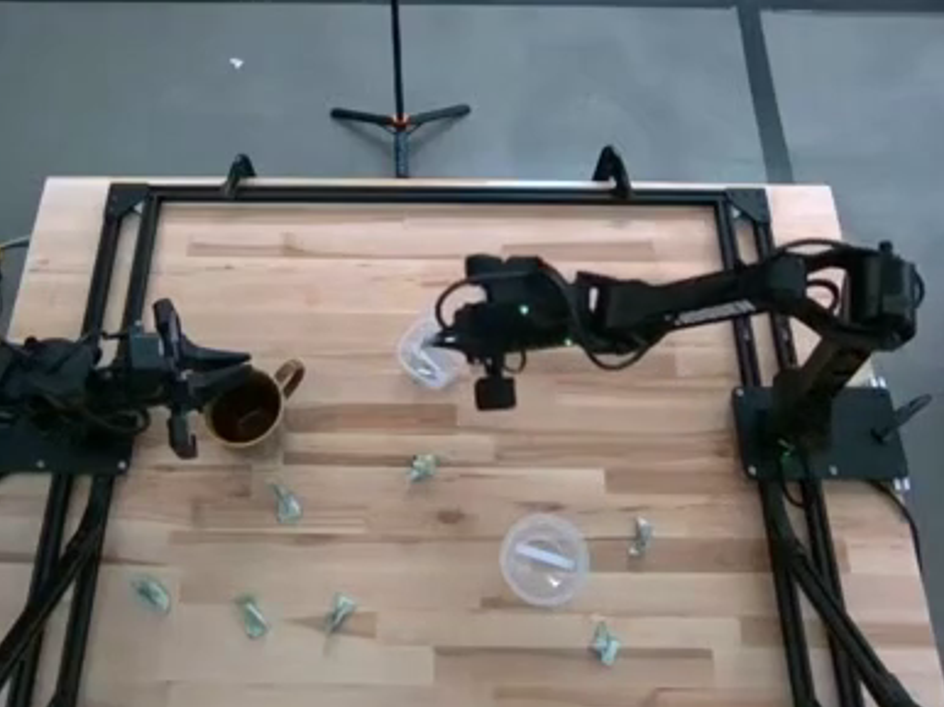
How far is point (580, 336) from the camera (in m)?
0.84
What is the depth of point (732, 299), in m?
0.74
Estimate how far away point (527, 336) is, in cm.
90.0
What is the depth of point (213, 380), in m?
0.87
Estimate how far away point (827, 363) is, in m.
0.80
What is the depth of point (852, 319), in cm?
69.5
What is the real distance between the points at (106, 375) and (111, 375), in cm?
0.5
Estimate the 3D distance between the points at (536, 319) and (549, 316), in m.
0.01
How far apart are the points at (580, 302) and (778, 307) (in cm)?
20.3
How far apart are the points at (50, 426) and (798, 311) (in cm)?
80.7
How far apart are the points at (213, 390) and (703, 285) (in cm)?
54.0
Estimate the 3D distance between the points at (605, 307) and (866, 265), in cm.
25.0
